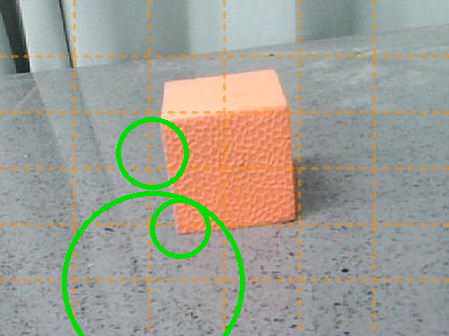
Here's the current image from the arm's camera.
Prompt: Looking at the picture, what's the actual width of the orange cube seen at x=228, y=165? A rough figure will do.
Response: I'd put it at 2 in.

